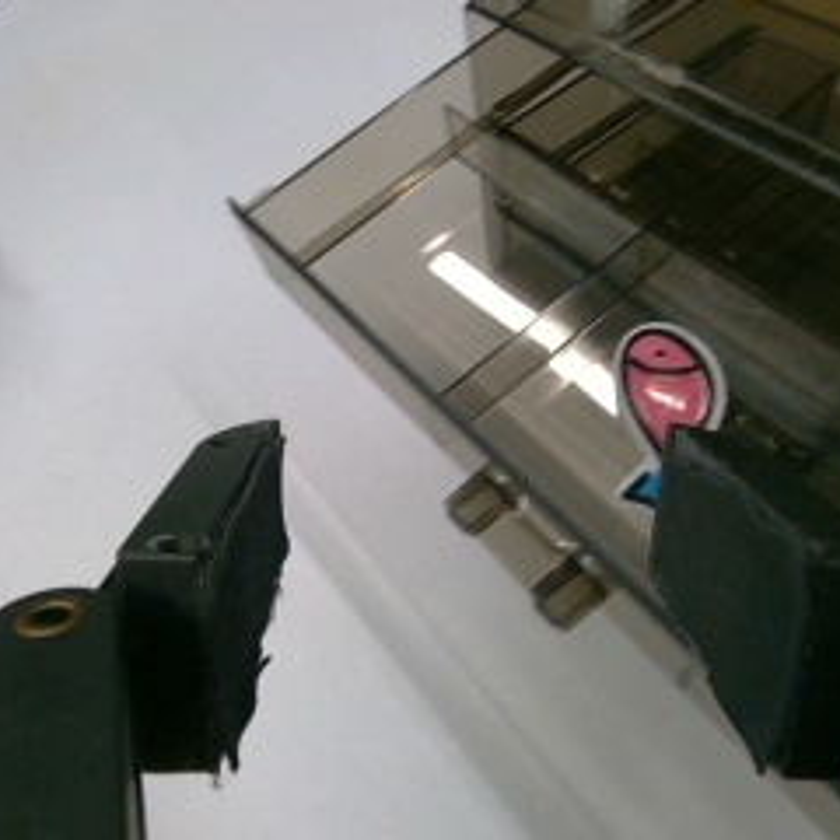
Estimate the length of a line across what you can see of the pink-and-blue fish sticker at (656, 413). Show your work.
True size ≈ 2.1 cm
Endpoints: (620, 416), (721, 410)
Size in pixels = √((721 − 620)² + (416 − 410)²) = 101 px
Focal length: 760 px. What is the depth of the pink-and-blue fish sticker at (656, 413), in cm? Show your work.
Distance = focal length × true size / size in pixels = 760 × 2.1 / 101 = 15.8 cm
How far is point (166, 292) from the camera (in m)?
0.319
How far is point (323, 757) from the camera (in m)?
0.208
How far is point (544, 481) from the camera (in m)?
0.239
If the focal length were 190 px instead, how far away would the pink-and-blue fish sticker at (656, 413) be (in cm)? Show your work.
Distance = focal length × true size / size in pixels = 190 × 2.1 / 101 = 4.0 cm
